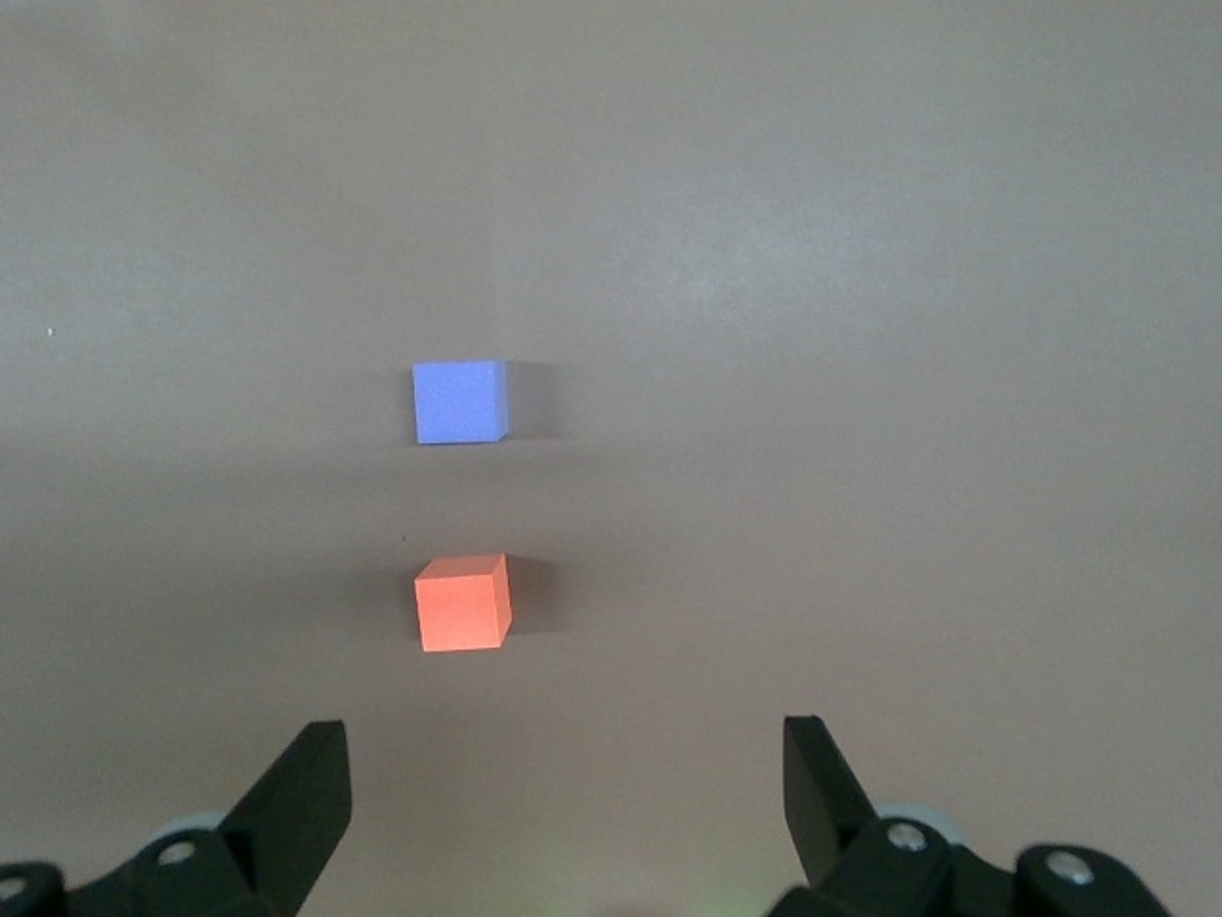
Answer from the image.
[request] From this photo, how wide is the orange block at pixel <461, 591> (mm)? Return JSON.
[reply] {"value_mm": 72}
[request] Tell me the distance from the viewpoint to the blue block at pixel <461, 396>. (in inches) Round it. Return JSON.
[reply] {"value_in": 21}
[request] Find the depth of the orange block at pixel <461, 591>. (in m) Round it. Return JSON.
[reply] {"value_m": 0.58}
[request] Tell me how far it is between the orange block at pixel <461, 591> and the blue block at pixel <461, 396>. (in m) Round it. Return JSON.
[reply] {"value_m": 0.15}
